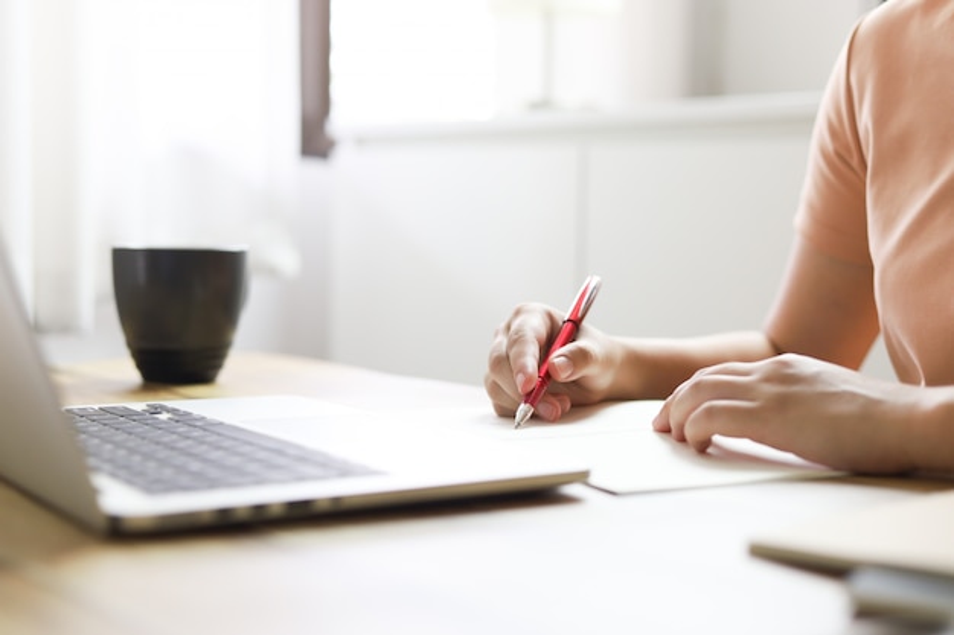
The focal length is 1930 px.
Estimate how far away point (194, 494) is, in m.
0.986
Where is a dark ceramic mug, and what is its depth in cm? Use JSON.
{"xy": [179, 308], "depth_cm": 148.6}
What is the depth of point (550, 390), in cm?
139.0
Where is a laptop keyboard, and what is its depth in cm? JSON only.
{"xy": [194, 449], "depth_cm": 107.3}
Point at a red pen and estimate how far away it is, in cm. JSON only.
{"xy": [558, 344], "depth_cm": 141.1}
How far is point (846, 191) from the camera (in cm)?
165.5
